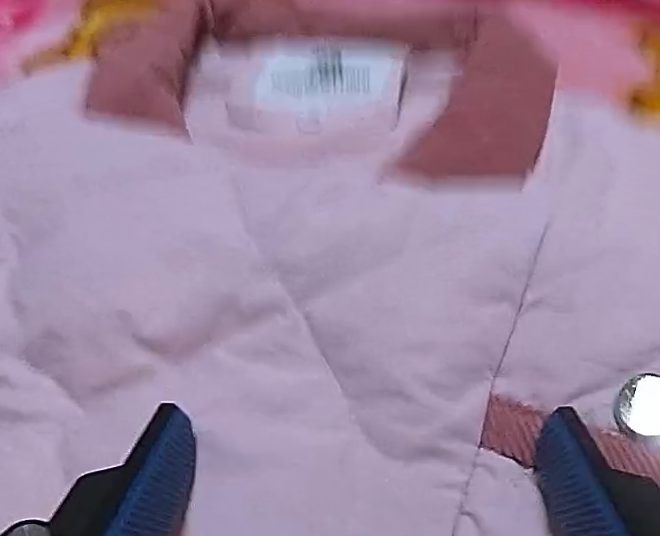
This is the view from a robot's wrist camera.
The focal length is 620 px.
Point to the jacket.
(x=273, y=306)
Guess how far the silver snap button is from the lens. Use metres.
0.14
